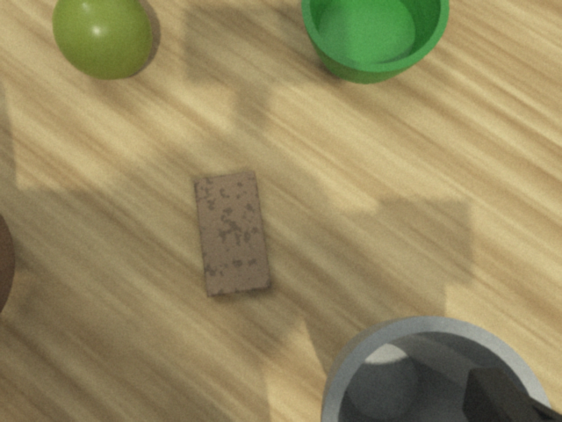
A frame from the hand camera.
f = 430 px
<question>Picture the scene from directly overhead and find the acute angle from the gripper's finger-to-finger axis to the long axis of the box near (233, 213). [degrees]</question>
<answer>81°</answer>
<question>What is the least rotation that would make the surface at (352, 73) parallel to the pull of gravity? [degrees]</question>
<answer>14°</answer>
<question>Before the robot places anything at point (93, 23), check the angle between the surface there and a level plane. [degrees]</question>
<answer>25°</answer>
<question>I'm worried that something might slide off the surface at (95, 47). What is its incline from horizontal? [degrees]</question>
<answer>50°</answer>
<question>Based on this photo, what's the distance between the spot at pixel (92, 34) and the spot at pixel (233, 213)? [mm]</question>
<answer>89 mm</answer>
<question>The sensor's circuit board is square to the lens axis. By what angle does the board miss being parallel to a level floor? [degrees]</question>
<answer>10°</answer>
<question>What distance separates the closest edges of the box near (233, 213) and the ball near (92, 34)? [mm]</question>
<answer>54 mm</answer>
